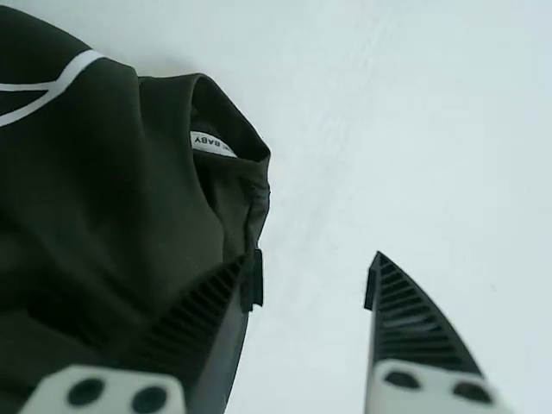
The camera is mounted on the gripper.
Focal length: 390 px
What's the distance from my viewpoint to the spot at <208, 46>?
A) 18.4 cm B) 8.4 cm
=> A
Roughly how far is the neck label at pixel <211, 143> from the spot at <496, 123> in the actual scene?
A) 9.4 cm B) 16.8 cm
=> B
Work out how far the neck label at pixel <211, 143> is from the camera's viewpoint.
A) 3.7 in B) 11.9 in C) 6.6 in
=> C
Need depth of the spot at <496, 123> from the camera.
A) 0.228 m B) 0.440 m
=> A
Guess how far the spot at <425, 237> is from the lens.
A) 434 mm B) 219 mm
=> B
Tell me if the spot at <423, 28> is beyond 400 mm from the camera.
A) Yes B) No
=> B
